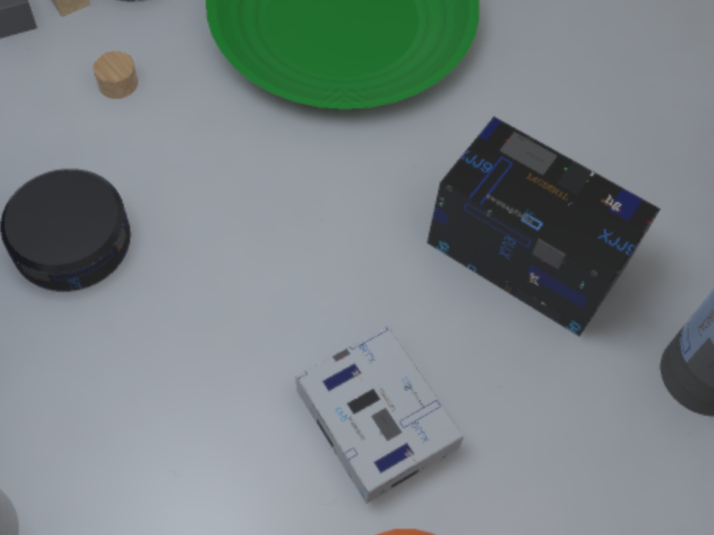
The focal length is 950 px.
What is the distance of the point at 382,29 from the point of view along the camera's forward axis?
779mm

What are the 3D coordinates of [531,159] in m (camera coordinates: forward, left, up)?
(0.628, -0.114, 0.071)

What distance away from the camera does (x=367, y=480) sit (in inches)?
22.54

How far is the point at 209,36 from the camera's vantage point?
772 millimetres

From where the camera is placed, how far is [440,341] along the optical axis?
25.55 inches

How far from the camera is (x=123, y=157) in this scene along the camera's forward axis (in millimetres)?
710

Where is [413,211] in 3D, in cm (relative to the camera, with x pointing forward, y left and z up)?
(69.9, -4.1, 4.1)

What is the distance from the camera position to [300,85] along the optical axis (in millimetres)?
734

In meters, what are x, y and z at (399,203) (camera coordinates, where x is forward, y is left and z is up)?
(0.702, -0.031, 0.047)

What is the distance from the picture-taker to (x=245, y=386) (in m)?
0.626

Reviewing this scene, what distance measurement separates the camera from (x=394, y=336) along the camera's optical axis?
0.620 meters

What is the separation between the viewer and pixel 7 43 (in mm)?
760
